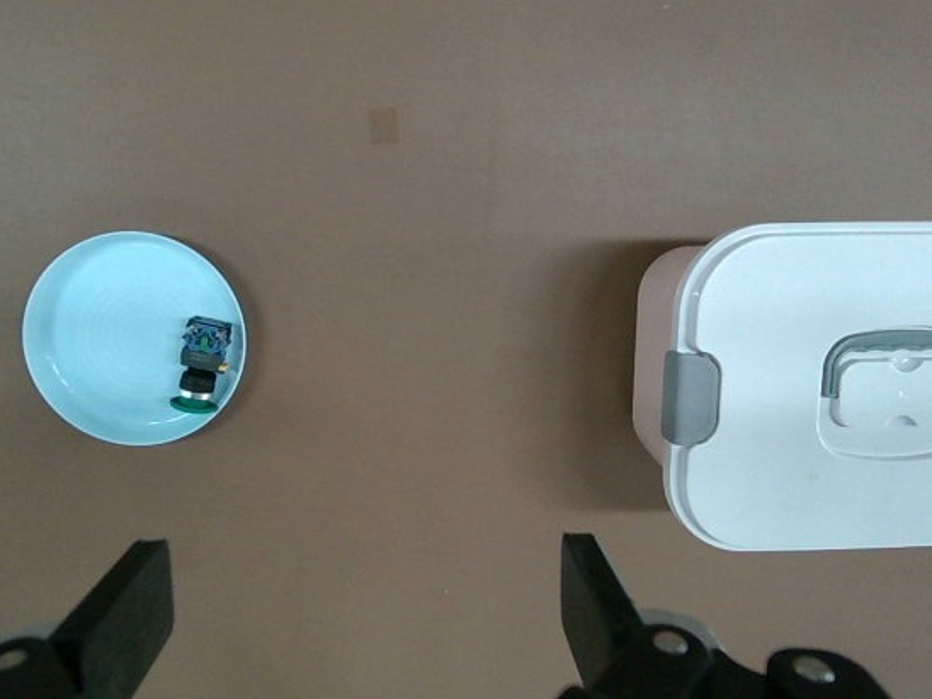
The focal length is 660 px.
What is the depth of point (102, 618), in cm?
11.7
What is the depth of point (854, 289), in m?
0.44
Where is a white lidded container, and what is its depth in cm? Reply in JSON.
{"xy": [766, 468], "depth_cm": 45.8}
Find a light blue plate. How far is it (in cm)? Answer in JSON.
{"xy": [94, 340], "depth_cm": 56.7}
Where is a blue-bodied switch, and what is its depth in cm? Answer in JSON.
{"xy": [206, 359], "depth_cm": 54.8}
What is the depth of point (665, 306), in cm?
48.1
